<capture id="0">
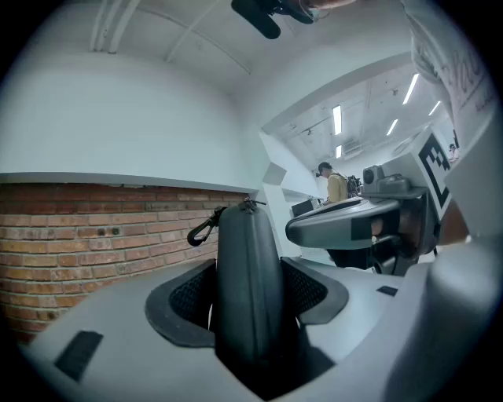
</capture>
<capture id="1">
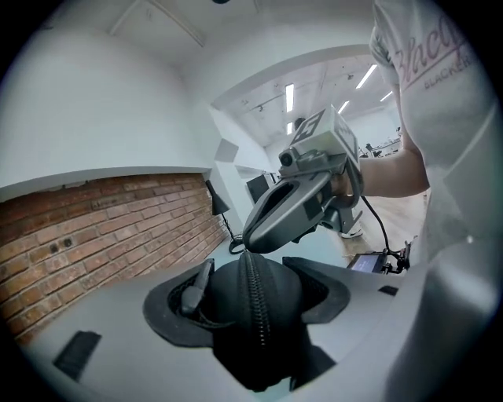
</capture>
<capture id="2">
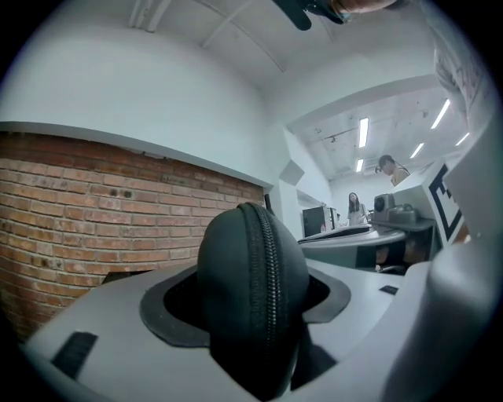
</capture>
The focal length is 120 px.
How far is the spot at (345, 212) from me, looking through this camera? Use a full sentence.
The depth at the spot at (345, 212) is 4.29 metres.
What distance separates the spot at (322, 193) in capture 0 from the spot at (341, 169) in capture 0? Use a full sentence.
The direct distance between the spot at (322, 193) in capture 0 and the spot at (341, 169) in capture 0 works out to 1.33 metres.
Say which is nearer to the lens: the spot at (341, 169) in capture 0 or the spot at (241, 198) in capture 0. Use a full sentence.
Looking at the spot at (341, 169) in capture 0 and the spot at (241, 198) in capture 0, the camera sits closer to the spot at (241, 198) in capture 0.
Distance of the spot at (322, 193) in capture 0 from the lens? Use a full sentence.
The camera sees the spot at (322, 193) in capture 0 at a depth of 4.46 metres.
